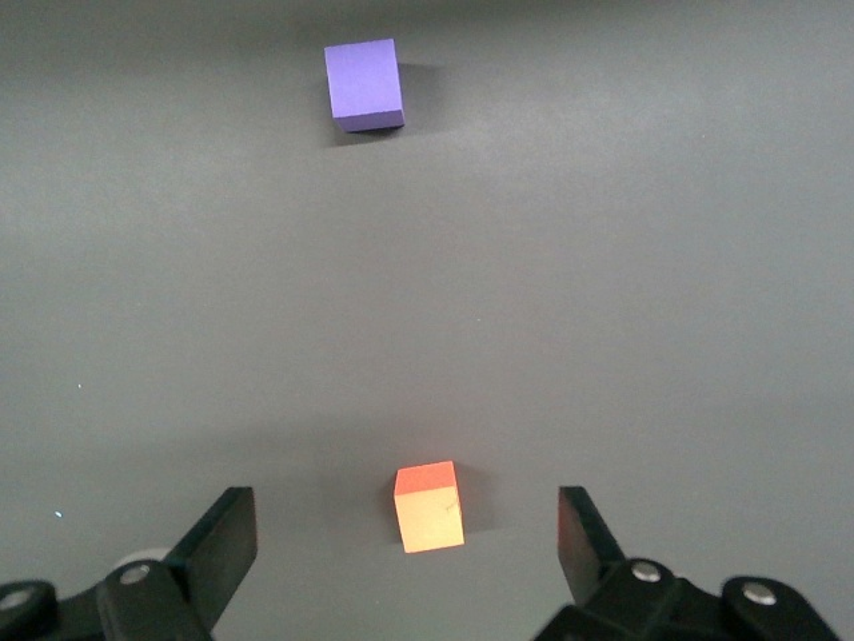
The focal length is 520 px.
What's the straight distance from the orange block at x=430, y=508 over to the purple block at x=363, y=83 (inches)?
15.8 in

How far does the camera sit from the purple block at x=363, y=83 (inches)?
17.8 in

What width must the gripper clear to close on the orange block at x=430, y=508 (inches)?
2.5 in

